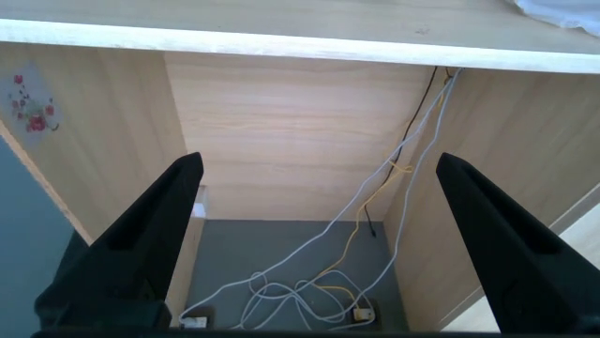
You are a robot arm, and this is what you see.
**Tell me how far into the scene the surface at (425,175) sits, measured from the camera. (in cm) A rough figure will do.**
about 94 centimeters

**Please tell me the depth of the surface at (397,28) as seen from the camera. (in cm) A rough figure will do.**
about 29 centimeters

**How far does the surface at (307,215) lie from the point of view of this shot (cm)? A rough figure will do.**
about 123 centimeters

**In this picture, how far from the camera is the surface at (49,258) (cm)? A rough figure will do.**
about 102 centimeters

